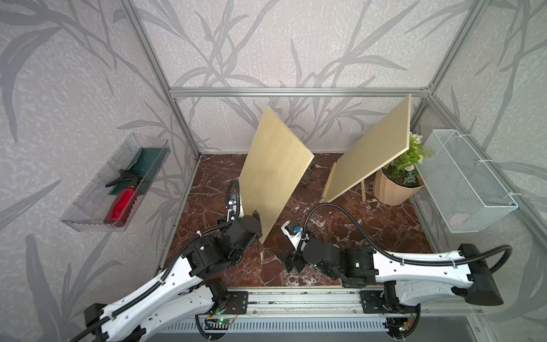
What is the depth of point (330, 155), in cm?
122.3
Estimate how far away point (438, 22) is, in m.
0.772
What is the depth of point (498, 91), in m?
0.679
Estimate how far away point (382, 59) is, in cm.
87.5
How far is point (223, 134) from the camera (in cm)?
116.9
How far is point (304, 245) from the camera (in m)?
0.601
